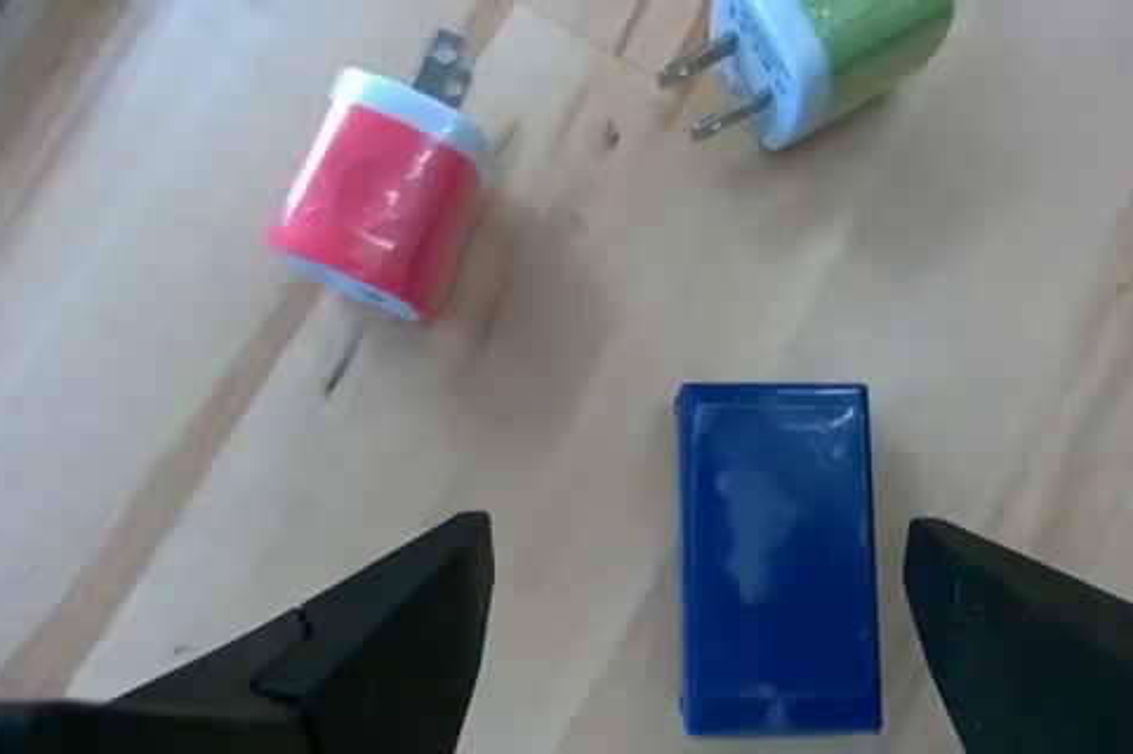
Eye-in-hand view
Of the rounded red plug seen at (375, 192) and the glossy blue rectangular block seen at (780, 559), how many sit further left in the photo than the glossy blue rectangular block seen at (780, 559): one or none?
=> One
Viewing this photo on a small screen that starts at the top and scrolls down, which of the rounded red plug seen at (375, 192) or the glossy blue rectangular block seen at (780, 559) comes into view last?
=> The glossy blue rectangular block
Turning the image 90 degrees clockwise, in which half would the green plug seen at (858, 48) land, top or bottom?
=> Bottom
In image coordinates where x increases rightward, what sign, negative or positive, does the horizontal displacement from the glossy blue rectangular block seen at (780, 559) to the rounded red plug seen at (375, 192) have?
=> Negative
